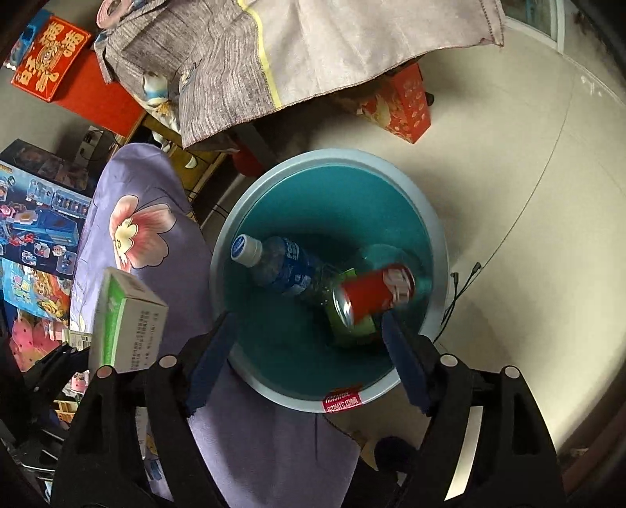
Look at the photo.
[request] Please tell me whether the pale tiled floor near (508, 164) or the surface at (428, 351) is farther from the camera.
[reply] the pale tiled floor near (508, 164)
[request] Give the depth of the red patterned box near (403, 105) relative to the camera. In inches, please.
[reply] 19.1 in
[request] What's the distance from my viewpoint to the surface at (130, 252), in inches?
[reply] 8.8 in
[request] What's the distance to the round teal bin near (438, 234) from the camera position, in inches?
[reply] 6.0 in
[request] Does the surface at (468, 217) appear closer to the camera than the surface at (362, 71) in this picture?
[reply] no
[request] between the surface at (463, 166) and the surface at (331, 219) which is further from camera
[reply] the surface at (463, 166)
